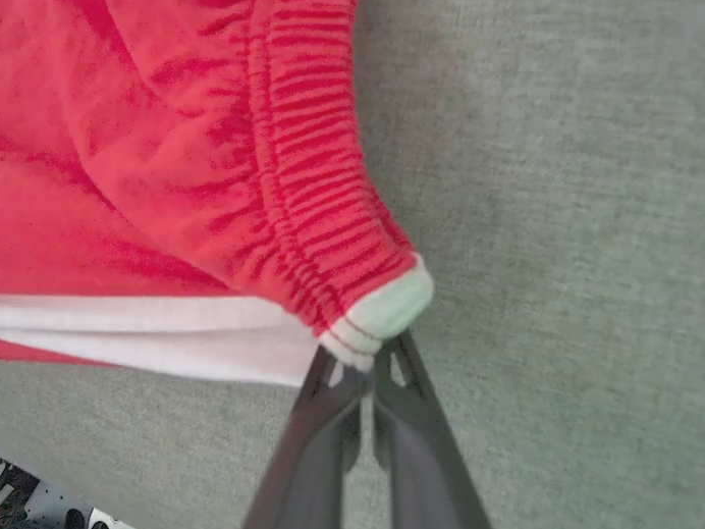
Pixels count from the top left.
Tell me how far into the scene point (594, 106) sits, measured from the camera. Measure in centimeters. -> about 10.6 cm
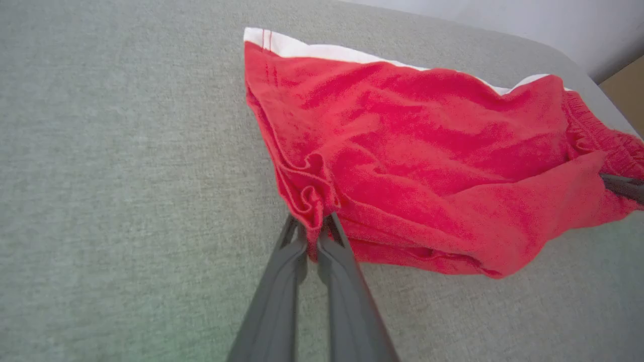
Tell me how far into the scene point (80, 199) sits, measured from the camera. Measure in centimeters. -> about 10.7 cm
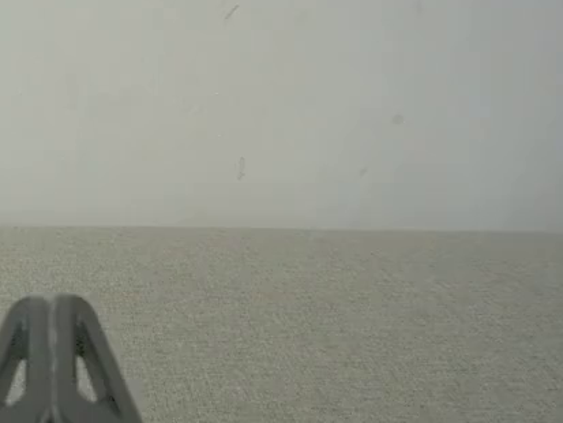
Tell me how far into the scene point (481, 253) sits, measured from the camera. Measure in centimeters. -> about 47.9 cm
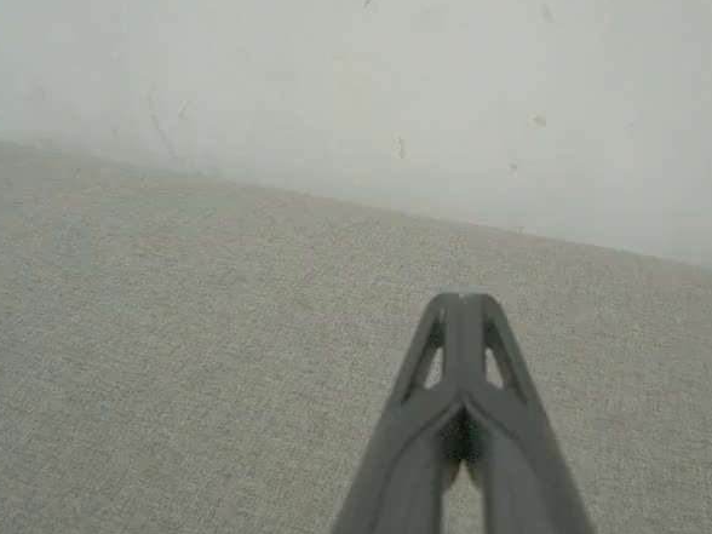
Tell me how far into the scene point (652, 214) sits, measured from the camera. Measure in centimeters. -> about 50.0 cm
